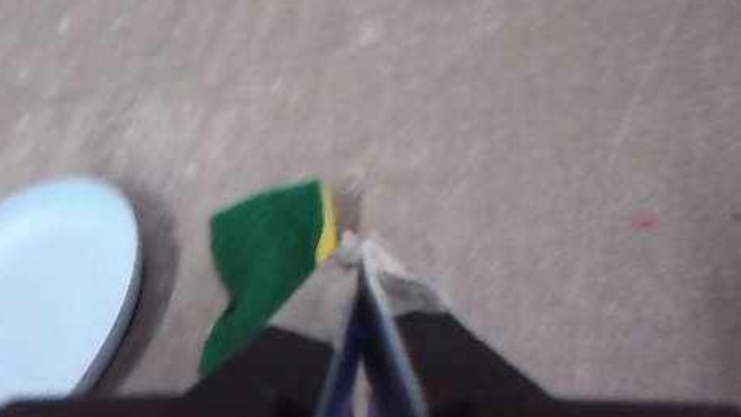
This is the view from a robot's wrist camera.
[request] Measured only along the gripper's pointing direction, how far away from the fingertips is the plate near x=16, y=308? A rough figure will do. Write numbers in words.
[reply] two hundred seventy-eight millimetres
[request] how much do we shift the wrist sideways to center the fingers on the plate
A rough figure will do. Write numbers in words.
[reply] left: two hundred seventeen millimetres
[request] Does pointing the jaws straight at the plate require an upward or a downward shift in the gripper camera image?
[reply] down
